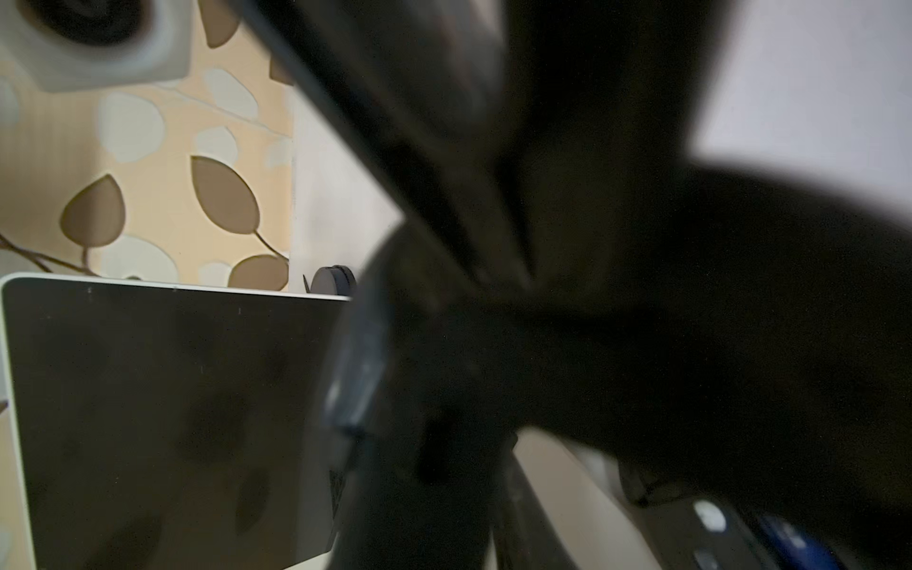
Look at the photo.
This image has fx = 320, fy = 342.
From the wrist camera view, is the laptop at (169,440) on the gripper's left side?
yes
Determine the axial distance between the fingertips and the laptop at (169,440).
7.2 centimeters
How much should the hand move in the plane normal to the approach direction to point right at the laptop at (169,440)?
17.6 centimeters left; 8.1 centimeters down
